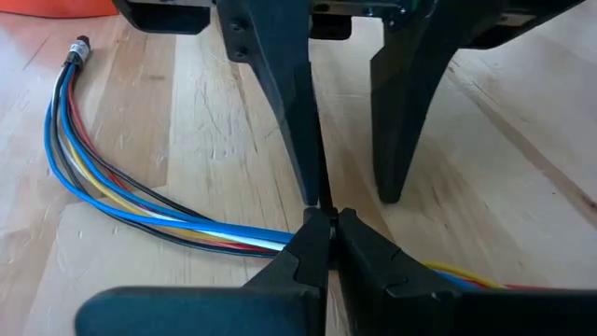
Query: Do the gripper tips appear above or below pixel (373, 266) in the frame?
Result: In the frame, the gripper tips are above pixel (373, 266).
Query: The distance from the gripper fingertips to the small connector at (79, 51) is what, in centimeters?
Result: The small connector at (79, 51) is 22.0 centimeters away.
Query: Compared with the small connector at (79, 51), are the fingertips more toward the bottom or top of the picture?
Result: The fingertips are closer to the bottom edge than the small connector at (79, 51).
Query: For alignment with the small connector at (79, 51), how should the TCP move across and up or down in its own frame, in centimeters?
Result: You'd move 16.7 centimeters to the left and 6.2 centimeters up.
